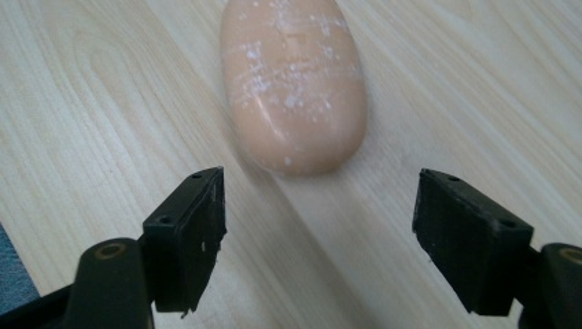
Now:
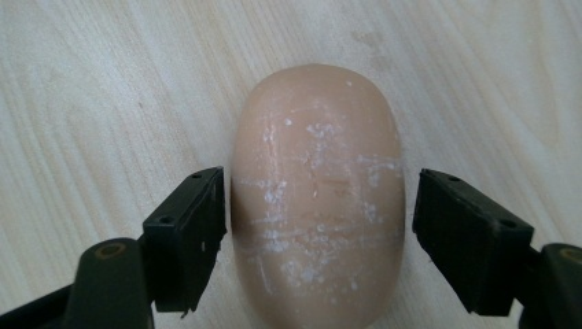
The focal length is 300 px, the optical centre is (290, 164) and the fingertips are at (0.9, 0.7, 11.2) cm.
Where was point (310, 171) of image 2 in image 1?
[277, 31]
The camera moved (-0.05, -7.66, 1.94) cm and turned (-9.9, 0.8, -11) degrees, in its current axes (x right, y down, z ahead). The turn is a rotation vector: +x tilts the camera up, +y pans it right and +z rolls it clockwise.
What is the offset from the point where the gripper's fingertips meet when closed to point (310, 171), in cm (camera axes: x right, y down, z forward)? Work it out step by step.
In image 1: (277, 31)
Lens distortion: small
With the camera's turn undone = (277, 31) rotated by (9.9, -0.8, 11) degrees = (305, -37)
Parallax in y = -37 - 171 = -208 px
Pixels from centre = -37 - 164 = -201 px
Depth = (focal length * move down - pixels from centre * move ahead) / parallax = (300 * (-7.66) - (-201) * 1.94) / (-208) = (-2298 - (-389.94)) / (-208) = -1908.06 / (-208) = 9.2 cm
Right of the camera = (x - centre x) * depth / focal length = (310 - 290) * 9.2 / 300 = 0.6 cm
Down from the camera = (y - centre y) * depth / focal length = (171 - 164) * 9.2 / 300 = 0.2 cm
Offset = (right, down, depth) - fingertips = (0.6, 0.2, 9.2) - (0.9, 0.7, 11.2) = (-0.3, -0.5, -2.0) cm
Between the fingers? maybe
